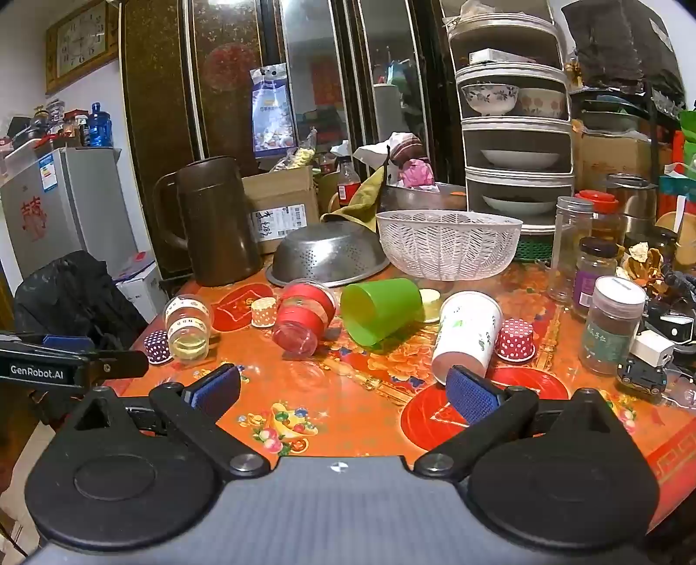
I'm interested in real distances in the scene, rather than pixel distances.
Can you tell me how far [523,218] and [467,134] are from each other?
20.1 cm

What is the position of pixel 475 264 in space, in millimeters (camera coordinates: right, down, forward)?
(180, -36, 418)

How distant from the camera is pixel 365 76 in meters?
1.04

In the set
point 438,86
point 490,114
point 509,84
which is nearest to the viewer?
point 509,84

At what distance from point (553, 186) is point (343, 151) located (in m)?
0.86

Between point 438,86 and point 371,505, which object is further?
point 438,86

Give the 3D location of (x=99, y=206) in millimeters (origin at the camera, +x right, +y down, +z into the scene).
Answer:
(-1222, -419, 1243)

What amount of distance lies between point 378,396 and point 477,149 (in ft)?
1.72

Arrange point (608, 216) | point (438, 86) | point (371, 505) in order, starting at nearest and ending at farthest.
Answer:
point (371, 505)
point (608, 216)
point (438, 86)

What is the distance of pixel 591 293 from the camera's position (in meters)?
0.32

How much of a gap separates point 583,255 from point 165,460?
0.44 m

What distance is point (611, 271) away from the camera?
294mm

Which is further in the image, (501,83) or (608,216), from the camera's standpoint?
(501,83)

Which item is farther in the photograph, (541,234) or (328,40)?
(328,40)

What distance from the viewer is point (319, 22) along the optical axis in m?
0.93

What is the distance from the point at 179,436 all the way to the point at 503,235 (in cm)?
43.3

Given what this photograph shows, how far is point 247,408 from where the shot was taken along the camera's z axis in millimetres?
306

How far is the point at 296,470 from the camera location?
5.5cm

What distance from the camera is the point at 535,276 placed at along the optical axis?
1.569ft

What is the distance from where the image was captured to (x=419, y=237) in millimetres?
423

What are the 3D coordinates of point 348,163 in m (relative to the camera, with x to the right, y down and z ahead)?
(0.011, -0.313, 0.754)

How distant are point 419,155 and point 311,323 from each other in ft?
1.76

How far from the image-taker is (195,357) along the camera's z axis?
1.250 ft
